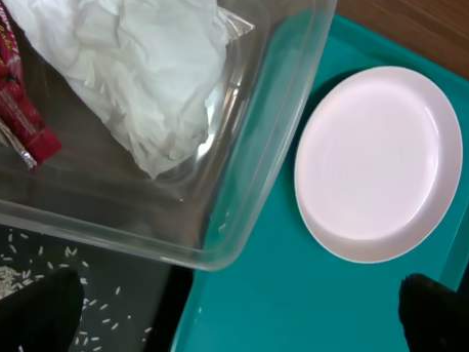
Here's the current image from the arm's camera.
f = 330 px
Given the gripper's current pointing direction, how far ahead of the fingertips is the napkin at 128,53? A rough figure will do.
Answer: 16cm more.
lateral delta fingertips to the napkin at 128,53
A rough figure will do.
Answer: Best guess: 7cm left.
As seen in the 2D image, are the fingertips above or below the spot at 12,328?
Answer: In the 2D image, the fingertips are above the spot at 12,328.
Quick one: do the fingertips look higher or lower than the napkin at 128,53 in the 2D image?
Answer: The fingertips are lower in the 2D image.
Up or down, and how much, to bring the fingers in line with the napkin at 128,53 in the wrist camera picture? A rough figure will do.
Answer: Move 4cm up.
